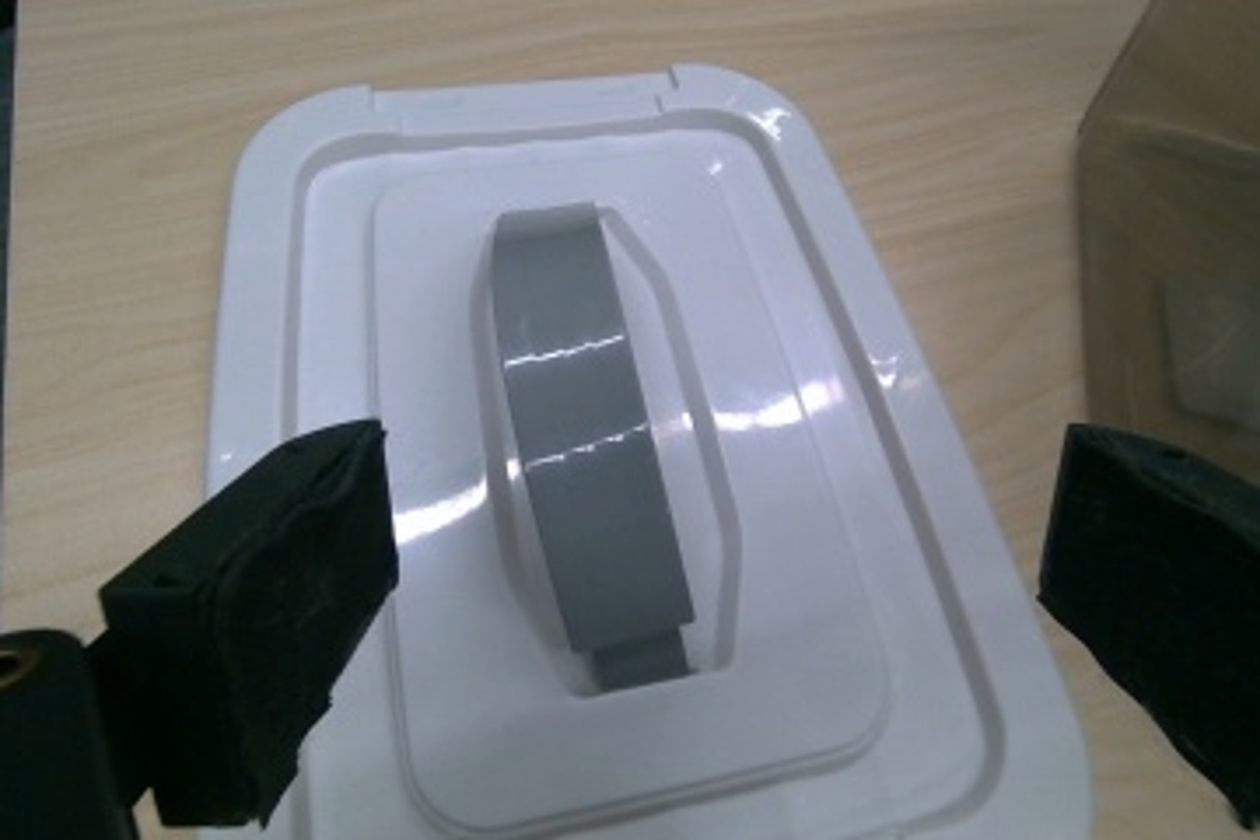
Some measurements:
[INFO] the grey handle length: 10 cm
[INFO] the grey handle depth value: 14 cm
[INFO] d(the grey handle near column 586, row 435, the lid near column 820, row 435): 7 cm
